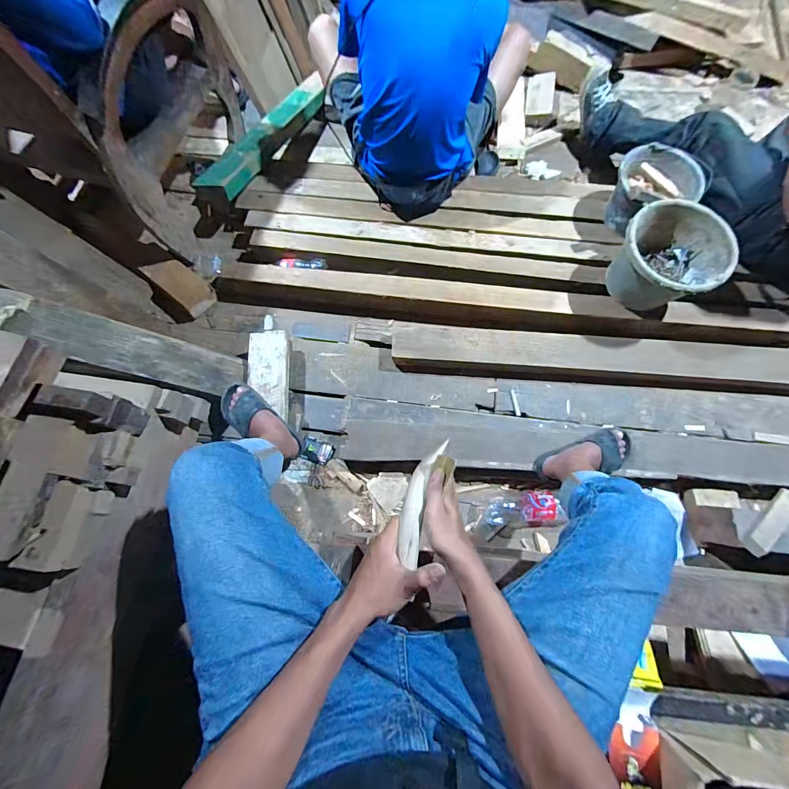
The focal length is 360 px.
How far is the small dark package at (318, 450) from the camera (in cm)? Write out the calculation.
Edges: (301, 446), (333, 457)
Physical span ≈ 10.4 cm
Apparent span = sqrt((333 - 301)^2 + (457 - 446)^2) = 34 px
Depth = focal length * physical span / apparent span = 360 * 10.4 / 34 = 110.1 cm
